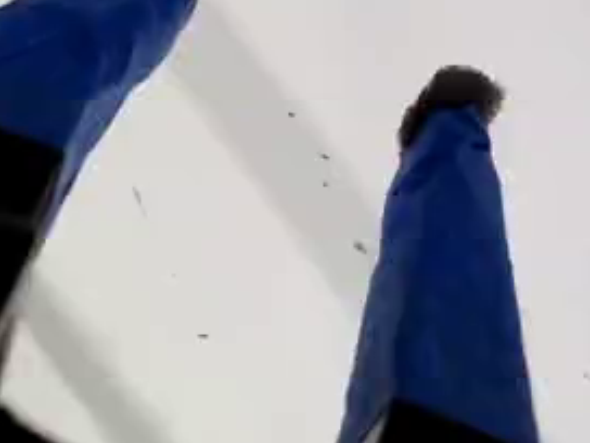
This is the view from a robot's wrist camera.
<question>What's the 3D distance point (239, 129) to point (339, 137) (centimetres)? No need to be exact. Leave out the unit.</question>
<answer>3</answer>
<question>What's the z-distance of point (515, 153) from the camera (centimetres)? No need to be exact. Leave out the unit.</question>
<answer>23</answer>
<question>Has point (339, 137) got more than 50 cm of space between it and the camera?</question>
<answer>no</answer>
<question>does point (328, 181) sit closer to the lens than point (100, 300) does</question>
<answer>yes</answer>
